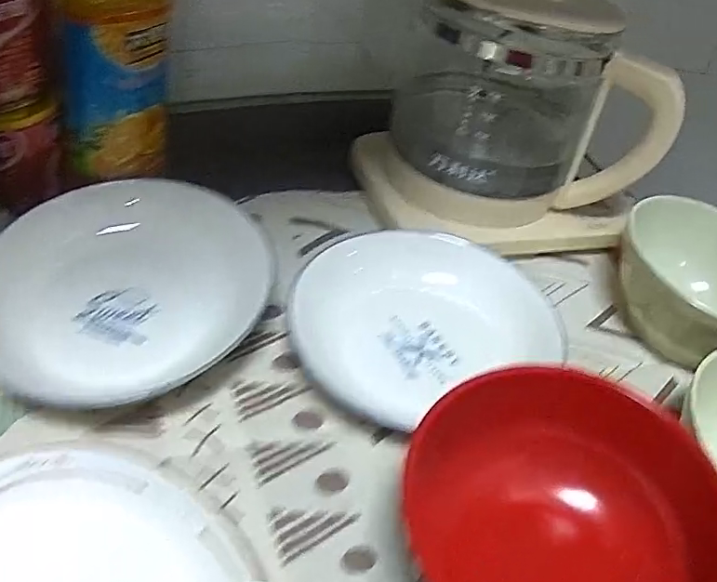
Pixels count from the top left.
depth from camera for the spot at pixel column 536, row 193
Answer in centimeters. Roughly 50.2 cm.
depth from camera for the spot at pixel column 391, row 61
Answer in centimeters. Roughly 60.6 cm.
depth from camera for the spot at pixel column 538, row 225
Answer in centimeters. Roughly 52.8 cm.
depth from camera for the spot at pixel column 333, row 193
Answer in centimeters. Roughly 55.4 cm.
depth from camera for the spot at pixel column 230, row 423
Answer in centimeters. Roughly 38.4 cm.
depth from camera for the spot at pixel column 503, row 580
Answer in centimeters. Roughly 31.5 cm.
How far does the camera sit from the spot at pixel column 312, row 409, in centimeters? 39.9 cm from the camera.
